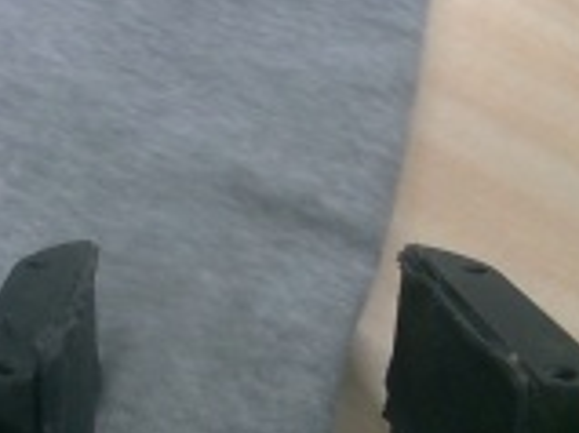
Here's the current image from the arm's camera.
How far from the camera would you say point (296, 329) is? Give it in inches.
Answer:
Along the camera's viewing axis, point (296, 329) is 3.7 inches out.
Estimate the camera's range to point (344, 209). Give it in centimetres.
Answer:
The camera is separated from point (344, 209) by 10.1 centimetres.
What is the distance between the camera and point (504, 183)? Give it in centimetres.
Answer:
The camera sees point (504, 183) at a depth of 14.0 centimetres.
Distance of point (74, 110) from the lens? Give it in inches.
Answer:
Point (74, 110) lies at roughly 3.9 inches from the camera.
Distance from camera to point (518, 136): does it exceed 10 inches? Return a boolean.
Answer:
False
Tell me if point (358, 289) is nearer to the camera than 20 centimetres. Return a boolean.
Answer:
True
